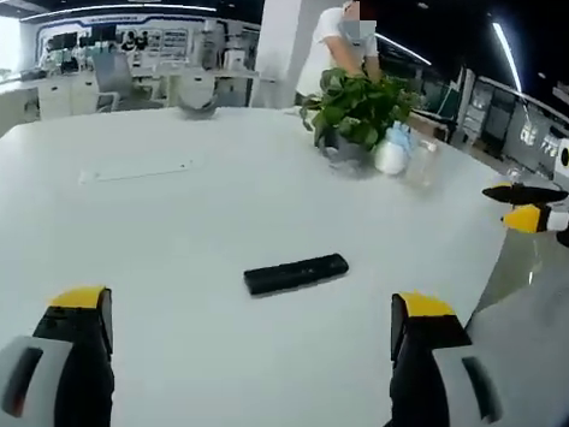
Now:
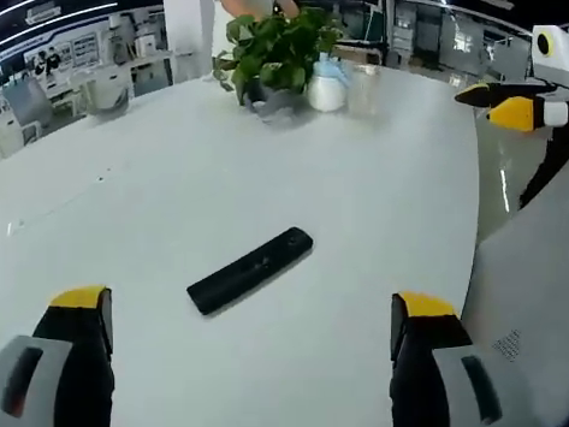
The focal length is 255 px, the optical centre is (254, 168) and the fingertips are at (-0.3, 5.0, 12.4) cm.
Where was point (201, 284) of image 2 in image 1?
[257, 272]
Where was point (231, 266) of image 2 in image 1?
[282, 266]
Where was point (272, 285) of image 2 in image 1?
[311, 289]
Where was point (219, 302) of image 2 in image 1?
[268, 288]
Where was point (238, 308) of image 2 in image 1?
[280, 298]
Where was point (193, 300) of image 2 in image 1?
[246, 281]
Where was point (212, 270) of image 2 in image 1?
[266, 265]
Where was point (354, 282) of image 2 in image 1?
[372, 306]
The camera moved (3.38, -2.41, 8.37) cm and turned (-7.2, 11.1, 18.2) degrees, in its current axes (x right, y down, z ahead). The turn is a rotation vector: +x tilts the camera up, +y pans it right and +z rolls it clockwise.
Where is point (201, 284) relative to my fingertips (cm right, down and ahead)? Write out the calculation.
Match in image 1: (257, 272)
Lens distortion: too large to triangulate
Estimated depth ≈ 24.4 cm
Right of the camera ≈ -5.5 cm
Down from the camera ≈ 12.1 cm
From the fingertips = (right, down, depth) - fingertips = (-5.5, 12.1, 24.4) - (-0.3, 5.0, 12.4) = (-5.2, 7.1, 12.0) cm
Between the fingers? no
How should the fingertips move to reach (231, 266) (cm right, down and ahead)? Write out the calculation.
Match in image 1: (282, 266)
Lens distortion: small
Corrected for the turn = (282, 266) rotated by (7.2, -11.1, -18.2) degrees = (256, 225)
Parallax in y = 225 - 266 = -41 px
Pixels from centre = 225 - 168 = 57 px
Depth = (focal length · move down - pixels from centre · move ahead) / parallax = (255 · (-2.41) - 57 · 8.37) / (-41) = (-614.55 - 477.09) / (-41) = -1091.64 / (-41) = 26.6 cm
Right of the camera ≈ -2.6 cm
Down from the camera ≈ 10.8 cm
From the fingertips = (right, down, depth) - fingertips = (-2.6, 10.8, 26.6) - (-0.3, 5.0, 12.4) = (-2.3, 5.8, 14.2) cm
Between the fingers? no
